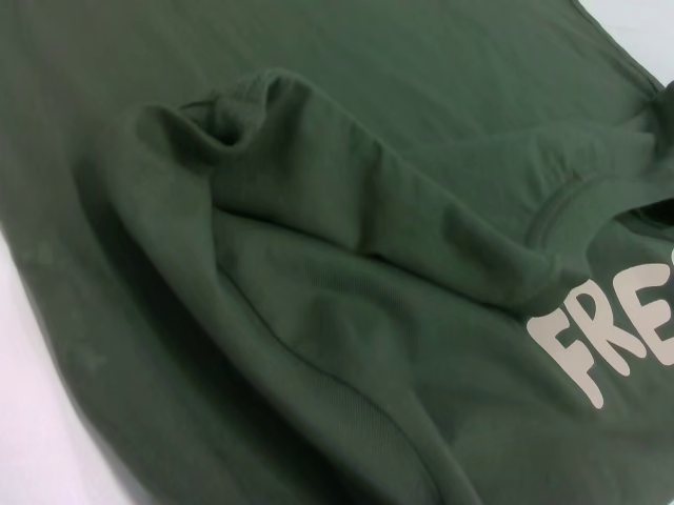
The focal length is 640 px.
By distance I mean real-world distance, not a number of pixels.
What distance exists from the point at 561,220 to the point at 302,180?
16.4 cm

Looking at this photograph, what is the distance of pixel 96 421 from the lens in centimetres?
17.8

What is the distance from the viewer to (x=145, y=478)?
0.176 meters

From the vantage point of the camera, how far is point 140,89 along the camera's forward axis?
25.5 centimetres

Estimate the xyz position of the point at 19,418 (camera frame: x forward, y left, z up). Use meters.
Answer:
(0.170, 0.081, -0.042)

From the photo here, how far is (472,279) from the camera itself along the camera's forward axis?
0.926 feet

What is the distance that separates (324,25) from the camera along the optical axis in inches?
13.65

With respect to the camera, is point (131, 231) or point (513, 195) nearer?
point (131, 231)

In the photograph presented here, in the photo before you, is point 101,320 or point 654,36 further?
point 654,36

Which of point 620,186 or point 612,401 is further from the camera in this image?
point 620,186

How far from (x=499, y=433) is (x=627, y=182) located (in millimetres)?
237

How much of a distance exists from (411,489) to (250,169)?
5.11 inches

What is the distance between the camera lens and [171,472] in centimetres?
18.0

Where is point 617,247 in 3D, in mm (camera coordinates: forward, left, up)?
(361, -160, 5)

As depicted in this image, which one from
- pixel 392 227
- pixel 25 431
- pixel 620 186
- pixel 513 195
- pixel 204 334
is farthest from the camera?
pixel 620 186

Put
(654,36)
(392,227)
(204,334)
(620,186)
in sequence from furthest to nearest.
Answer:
1. (654,36)
2. (620,186)
3. (392,227)
4. (204,334)

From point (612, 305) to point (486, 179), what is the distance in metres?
0.090

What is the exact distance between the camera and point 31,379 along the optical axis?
177 millimetres

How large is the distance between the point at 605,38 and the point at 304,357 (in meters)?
0.457

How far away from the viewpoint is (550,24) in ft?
1.638

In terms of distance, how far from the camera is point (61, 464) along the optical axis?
169 mm

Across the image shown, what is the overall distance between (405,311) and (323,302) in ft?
0.124

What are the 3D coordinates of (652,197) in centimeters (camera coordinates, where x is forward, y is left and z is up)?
(41.2, -20.5, 3.8)
